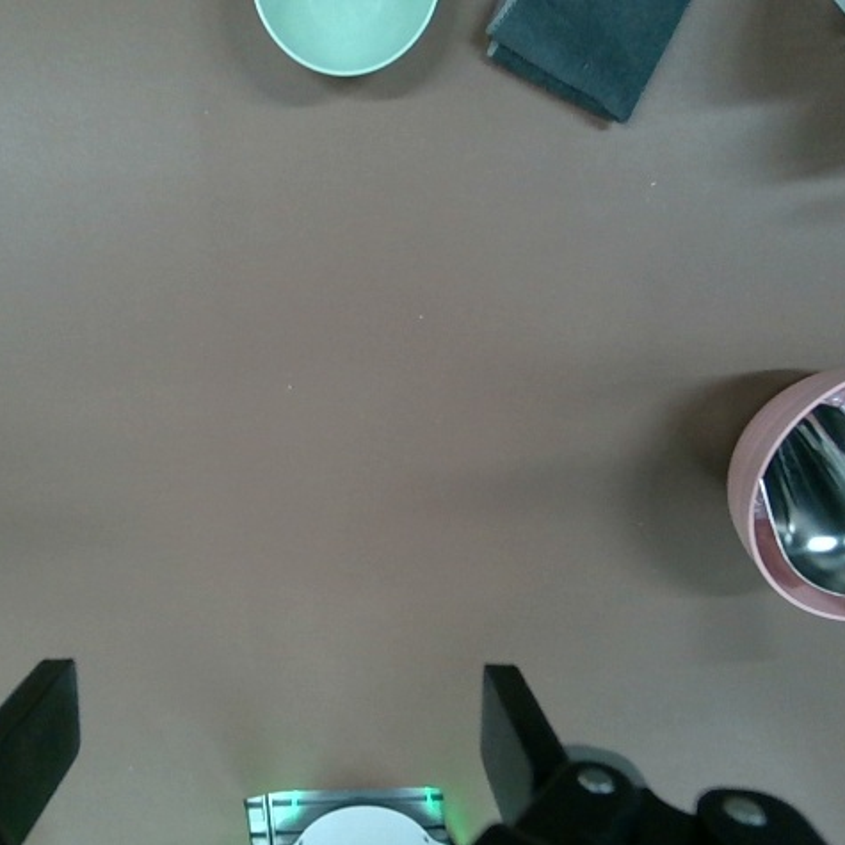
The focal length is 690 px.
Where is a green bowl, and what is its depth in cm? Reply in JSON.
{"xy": [337, 36], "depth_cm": 46.6}
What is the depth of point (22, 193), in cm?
51.0
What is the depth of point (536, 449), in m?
0.56
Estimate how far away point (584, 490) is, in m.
0.58
